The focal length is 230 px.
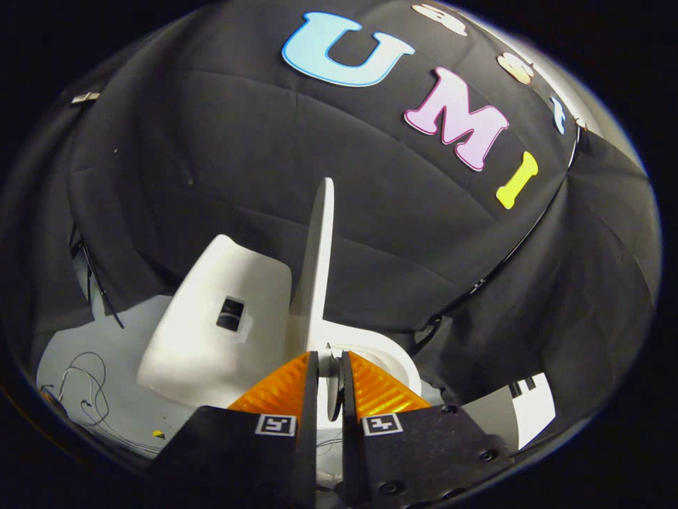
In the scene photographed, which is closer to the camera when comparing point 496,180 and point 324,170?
point 324,170

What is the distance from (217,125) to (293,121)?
0.614ft

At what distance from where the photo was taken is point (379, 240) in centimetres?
77.0

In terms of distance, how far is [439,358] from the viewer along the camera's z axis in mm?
1180

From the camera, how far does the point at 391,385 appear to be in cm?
9.3

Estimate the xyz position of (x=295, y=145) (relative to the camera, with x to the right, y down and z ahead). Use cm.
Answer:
(-10.5, -31.2, 51.4)

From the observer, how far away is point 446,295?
3.544ft

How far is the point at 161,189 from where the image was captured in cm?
47.7

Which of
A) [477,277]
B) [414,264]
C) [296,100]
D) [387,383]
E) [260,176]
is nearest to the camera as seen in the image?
[387,383]

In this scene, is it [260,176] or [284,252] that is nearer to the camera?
[260,176]

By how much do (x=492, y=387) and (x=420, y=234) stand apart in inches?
43.64

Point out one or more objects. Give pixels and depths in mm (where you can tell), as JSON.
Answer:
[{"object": "white toilet lid", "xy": [317, 268]}, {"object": "white tank", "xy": [211, 331], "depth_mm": 268}, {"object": "white floor", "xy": [84, 346]}]

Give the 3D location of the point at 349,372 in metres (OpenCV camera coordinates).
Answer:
(0.006, 0.071, 0.107)

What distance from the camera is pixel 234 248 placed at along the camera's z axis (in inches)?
17.42

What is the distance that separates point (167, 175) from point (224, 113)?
0.793 feet

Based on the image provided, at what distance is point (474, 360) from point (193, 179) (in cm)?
156.5

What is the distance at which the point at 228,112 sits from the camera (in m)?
0.406

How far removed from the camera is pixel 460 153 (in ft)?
1.971
